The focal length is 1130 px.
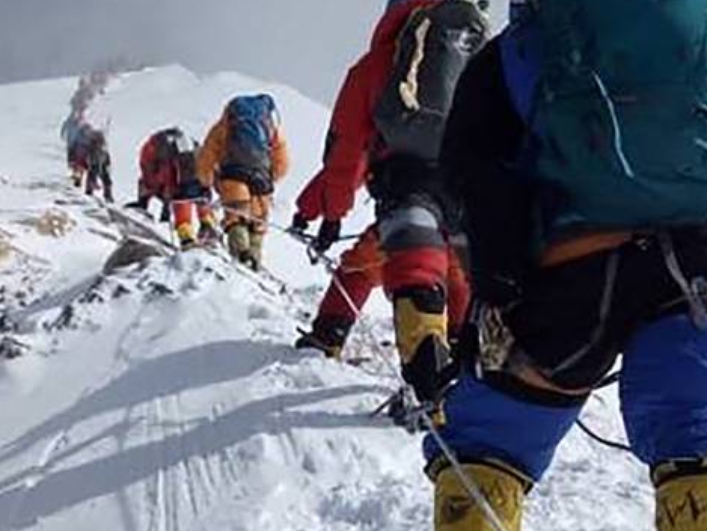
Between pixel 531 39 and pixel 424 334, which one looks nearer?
pixel 531 39

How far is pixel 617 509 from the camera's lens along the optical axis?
14.1ft

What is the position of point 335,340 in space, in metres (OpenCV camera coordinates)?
(-0.10, 0.43, 6.45)

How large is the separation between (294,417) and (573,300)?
2.88 meters

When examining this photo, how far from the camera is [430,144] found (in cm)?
562

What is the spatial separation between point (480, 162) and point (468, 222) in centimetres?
17

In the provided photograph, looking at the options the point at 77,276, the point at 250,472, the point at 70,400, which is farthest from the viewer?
the point at 77,276

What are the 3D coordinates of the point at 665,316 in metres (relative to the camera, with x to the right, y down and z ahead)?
(0.72, 0.12, 2.67)

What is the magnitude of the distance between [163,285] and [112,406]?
1917 mm

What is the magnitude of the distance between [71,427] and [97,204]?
32.1 ft

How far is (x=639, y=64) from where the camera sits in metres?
2.60

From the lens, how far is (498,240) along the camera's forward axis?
284 centimetres

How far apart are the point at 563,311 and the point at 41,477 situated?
3.27 m

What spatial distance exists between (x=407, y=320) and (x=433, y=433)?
212 cm

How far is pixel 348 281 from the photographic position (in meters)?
6.55

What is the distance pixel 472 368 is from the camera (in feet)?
10.1

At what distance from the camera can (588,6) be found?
104 inches

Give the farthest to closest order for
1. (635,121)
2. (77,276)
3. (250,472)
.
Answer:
(77,276)
(250,472)
(635,121)

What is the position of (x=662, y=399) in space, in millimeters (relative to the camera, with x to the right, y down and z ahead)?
(697, 303, 2600)

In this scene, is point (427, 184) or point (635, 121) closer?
point (635, 121)

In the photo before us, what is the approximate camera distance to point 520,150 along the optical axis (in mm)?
2935

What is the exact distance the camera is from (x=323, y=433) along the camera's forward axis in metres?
5.19

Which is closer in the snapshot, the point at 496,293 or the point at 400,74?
the point at 496,293
